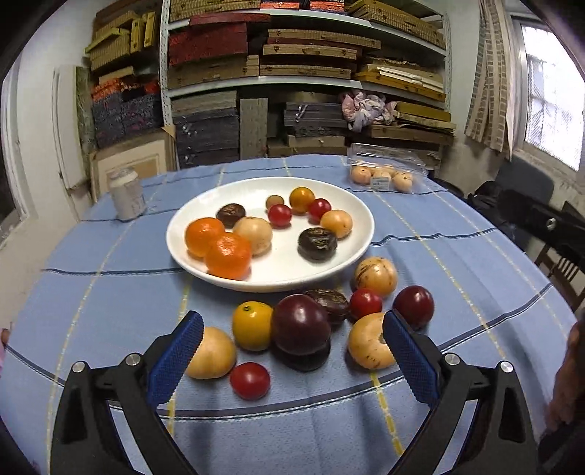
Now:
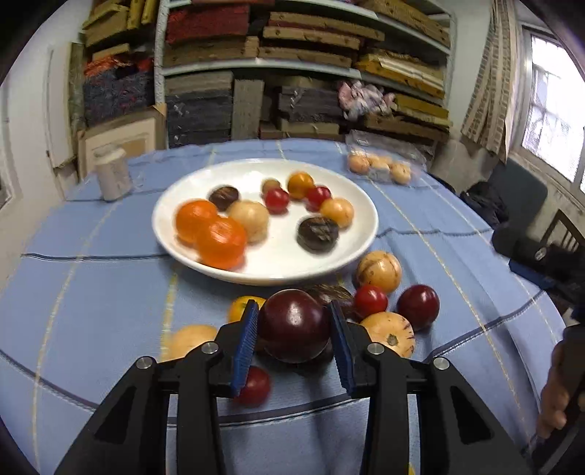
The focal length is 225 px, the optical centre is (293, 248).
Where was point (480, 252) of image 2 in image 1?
[484, 252]
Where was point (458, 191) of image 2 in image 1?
[466, 194]
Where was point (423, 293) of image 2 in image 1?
[417, 294]
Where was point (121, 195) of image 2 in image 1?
[136, 215]
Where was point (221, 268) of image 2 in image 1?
[228, 277]
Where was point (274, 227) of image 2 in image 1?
[277, 239]
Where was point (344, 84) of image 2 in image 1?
[347, 96]
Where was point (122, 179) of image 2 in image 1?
[136, 200]
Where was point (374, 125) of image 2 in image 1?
[378, 134]
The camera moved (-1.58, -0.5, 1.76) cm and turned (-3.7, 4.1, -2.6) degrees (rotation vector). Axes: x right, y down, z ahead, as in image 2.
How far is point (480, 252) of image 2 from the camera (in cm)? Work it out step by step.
Match in image 1: (484, 252)
Lens distortion: too large to triangulate
Depth by eye ~ 26.7 cm
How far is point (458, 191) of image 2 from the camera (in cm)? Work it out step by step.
Match in image 1: (466, 194)
Lens distortion: too large to triangulate
Depth by eye ~ 131.5 cm
